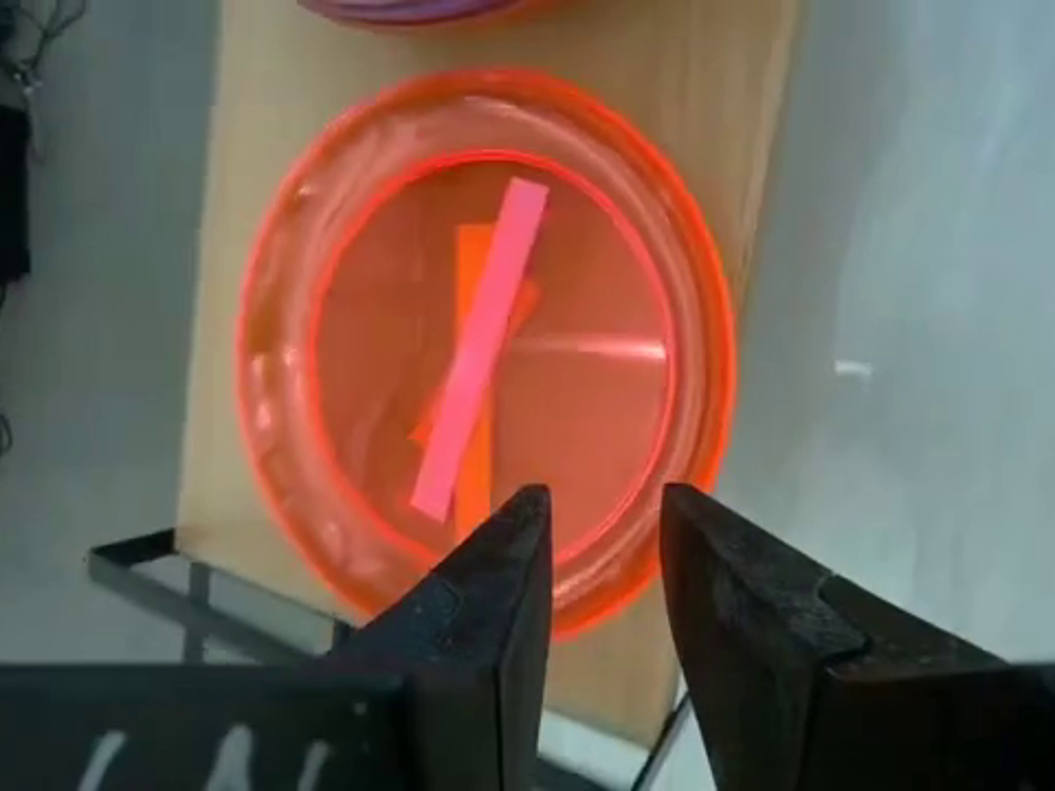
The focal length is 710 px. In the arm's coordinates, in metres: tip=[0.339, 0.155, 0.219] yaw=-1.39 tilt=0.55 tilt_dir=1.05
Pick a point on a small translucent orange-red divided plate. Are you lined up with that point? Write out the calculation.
Small translucent orange-red divided plate: pixel (478, 350)
Going straight down, the gripper lands at: (793, 442)
Error right in the image ≈ -0.068 m
Error up in the image ≈ 0.033 m
Image right, in the arm's axes = (cos(yaw), sin(yaw)) = (cos(-1.39), sin(-1.39)) = (0.180, -0.984)
Image up, in the arm's axes = (-sin(yaw), cos(yaw)) = (0.984, 0.180)
Move = error right × image right + error up × image up = -0.068 × (0.180, -0.984) + 0.033 × (0.984, 0.180) = (0.020, 0.073) m
Goal = tip + move = (0.339, 0.155) + (0.020, 0.073) = (0.359, 0.228) m
Distance to move = √(0.020² + 0.073²) = 0.076 m
Lined up (within 0.02 m)? 0.076 ≥ 0.02, so no
